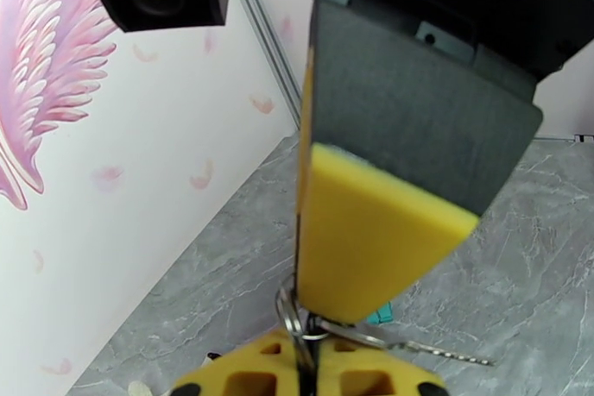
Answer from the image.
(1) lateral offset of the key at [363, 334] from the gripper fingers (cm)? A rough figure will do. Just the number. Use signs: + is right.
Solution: +1
